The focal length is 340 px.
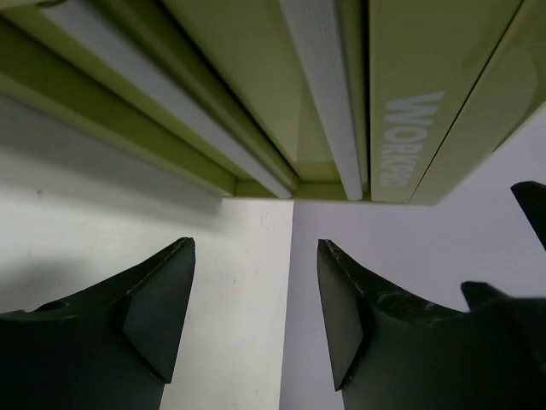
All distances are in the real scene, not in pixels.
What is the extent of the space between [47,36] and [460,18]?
0.139 meters

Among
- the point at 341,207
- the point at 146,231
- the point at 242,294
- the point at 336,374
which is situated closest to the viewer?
the point at 336,374

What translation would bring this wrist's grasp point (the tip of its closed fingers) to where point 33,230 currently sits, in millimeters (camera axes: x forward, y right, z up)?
(3, -102, 7)

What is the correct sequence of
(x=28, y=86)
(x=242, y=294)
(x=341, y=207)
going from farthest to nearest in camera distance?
(x=341, y=207)
(x=242, y=294)
(x=28, y=86)

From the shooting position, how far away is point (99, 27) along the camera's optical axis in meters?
0.092

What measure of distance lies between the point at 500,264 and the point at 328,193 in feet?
1.503

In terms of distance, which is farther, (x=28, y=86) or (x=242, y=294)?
(x=242, y=294)

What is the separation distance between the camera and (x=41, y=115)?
154 millimetres

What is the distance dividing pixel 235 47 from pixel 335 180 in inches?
7.58

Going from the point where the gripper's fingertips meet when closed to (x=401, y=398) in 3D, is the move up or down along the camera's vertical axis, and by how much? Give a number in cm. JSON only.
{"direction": "down", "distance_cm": 1.9}

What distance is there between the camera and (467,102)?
0.110 meters

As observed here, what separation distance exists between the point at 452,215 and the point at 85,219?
61.0cm

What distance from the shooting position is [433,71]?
0.096 m

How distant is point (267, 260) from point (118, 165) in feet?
1.076

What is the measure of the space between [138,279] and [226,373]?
0.319 meters

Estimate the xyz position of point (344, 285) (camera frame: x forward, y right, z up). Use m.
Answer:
(0.093, 0.022, -0.022)

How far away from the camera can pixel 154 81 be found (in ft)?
0.392

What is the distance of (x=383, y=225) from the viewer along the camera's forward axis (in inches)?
25.14

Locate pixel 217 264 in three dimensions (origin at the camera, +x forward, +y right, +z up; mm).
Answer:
(340, -49, -57)

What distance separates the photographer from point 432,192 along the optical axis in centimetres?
24.0

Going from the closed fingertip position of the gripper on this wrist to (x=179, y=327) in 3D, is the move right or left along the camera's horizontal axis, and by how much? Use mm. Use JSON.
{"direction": "left", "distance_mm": 27}

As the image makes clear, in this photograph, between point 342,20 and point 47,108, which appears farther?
point 47,108

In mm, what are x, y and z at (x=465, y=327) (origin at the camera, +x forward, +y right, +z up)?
(42, 25, -15)

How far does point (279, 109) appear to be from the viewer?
16.3cm

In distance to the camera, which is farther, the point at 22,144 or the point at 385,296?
the point at 22,144

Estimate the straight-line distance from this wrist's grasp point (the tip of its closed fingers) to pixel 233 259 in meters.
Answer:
0.236

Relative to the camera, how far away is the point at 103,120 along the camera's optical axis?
0.167m
